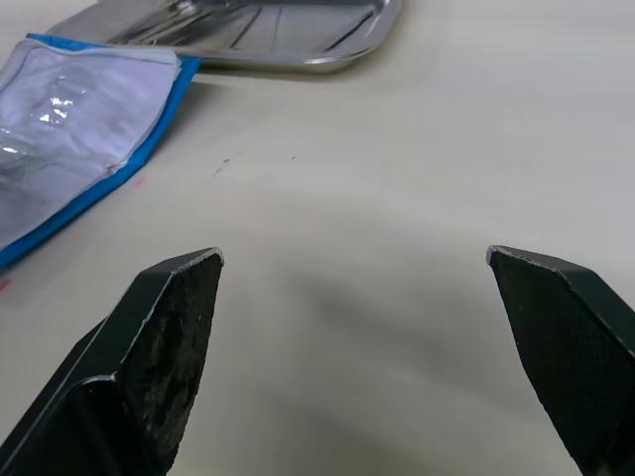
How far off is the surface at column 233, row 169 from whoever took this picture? approximately 0.229 metres
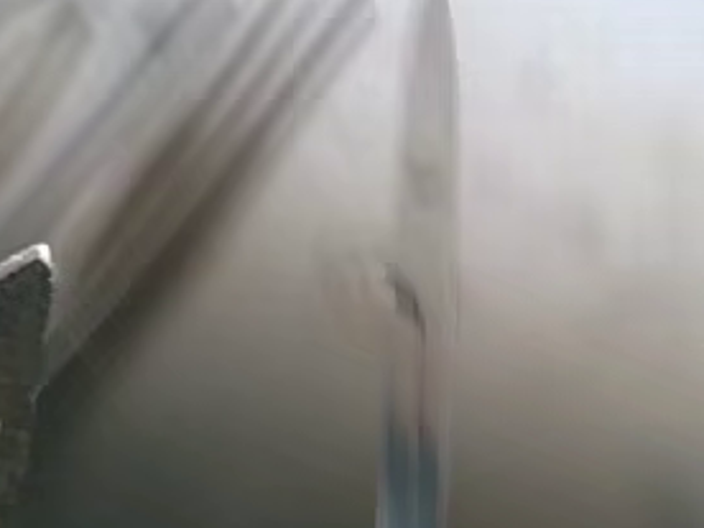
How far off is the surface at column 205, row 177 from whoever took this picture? approximately 0.163 metres
